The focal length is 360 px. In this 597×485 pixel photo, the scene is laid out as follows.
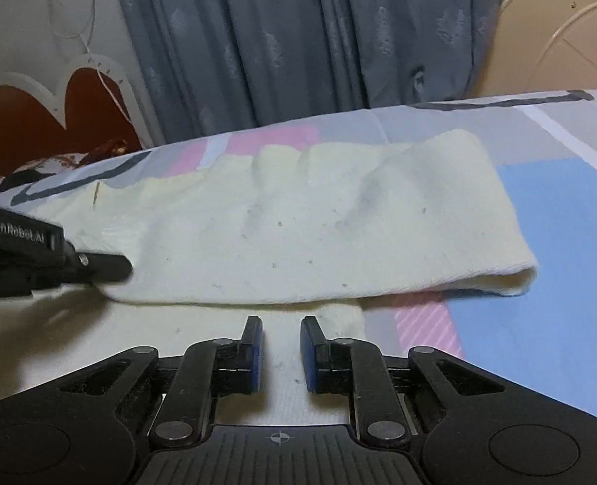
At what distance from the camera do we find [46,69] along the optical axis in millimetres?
1164

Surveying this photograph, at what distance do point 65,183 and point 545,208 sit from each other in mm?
531

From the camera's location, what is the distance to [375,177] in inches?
8.13

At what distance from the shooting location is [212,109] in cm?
117.8

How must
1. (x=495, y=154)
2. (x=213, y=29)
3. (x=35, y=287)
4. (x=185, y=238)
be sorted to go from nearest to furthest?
(x=35, y=287)
(x=185, y=238)
(x=495, y=154)
(x=213, y=29)

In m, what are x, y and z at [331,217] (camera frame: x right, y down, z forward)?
(0.018, -0.013, 0.192)

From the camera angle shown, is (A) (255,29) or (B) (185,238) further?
(A) (255,29)

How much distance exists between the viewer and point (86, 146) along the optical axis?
1.32 meters

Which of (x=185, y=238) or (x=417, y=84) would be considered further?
(x=417, y=84)

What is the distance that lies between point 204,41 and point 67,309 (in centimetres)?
111.9

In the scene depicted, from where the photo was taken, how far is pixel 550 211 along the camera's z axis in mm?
184

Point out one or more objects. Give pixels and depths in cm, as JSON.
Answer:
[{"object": "cream knit sweater", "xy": [304, 222], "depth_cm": 19.4}, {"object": "bedsheet", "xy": [580, 233], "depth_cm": 16.3}]

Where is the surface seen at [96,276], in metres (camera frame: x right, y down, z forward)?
(-0.118, 0.020, 0.186)

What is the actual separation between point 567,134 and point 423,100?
0.89 metres

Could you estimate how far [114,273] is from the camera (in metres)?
0.20

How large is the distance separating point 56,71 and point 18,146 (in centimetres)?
44.3

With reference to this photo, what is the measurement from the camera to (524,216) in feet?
0.61

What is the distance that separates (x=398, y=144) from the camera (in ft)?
0.93
